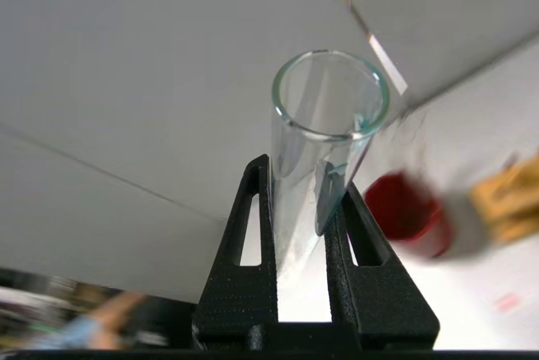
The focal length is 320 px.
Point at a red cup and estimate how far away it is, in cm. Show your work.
Position in the image: (405, 208)
Endpoints: (385, 175), (435, 256)
Apparent size = √((435 - 385)² + (256 - 175)²) = 95 px
Real size ≈ 10.7 cm
Depth = focal length × real size / apparent size = 320 × 10.7 / 95 = 36.0 cm
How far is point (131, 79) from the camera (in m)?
0.387
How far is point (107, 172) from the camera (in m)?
0.506
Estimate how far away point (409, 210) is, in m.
0.375
